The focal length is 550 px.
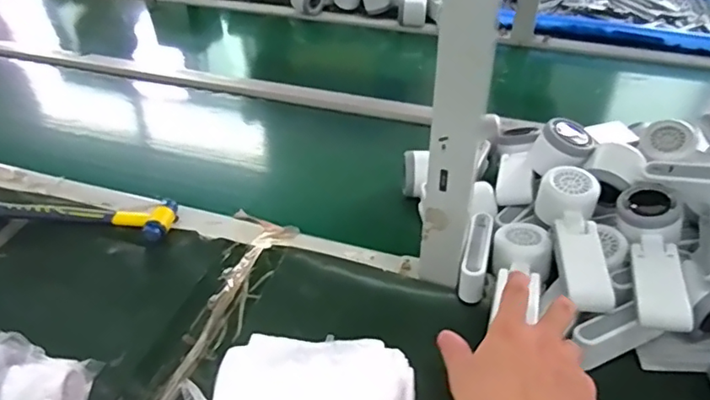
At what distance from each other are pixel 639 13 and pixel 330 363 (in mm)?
1001

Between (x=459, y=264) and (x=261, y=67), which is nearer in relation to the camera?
(x=459, y=264)

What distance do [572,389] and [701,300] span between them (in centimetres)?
21.1

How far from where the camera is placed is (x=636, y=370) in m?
0.49

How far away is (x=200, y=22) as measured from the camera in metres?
1.36

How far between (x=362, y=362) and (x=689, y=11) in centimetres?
106.9

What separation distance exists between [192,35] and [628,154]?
1.13 meters

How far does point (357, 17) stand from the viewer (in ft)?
3.93

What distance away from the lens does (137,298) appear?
575mm

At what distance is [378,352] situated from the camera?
466mm

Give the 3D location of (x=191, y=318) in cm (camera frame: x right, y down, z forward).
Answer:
(-16.4, 11.9, 55.1)

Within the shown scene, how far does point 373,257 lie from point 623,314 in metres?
0.26

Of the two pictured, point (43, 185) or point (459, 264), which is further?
point (43, 185)

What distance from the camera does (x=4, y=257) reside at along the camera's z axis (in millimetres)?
622

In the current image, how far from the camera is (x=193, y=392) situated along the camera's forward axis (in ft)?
1.34

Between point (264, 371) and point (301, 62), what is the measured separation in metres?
1.37

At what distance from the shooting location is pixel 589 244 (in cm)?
52.5

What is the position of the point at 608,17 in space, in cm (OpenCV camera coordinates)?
(50.2, -36.1, 108.8)

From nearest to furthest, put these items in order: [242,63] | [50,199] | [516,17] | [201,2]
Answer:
[50,199]
[516,17]
[201,2]
[242,63]

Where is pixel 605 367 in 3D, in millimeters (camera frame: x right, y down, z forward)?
(226, 151, 496)

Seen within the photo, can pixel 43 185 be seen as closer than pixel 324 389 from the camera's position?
No

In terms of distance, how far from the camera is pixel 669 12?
1.10 m

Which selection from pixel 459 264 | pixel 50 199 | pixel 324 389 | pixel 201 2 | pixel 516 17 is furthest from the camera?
pixel 201 2
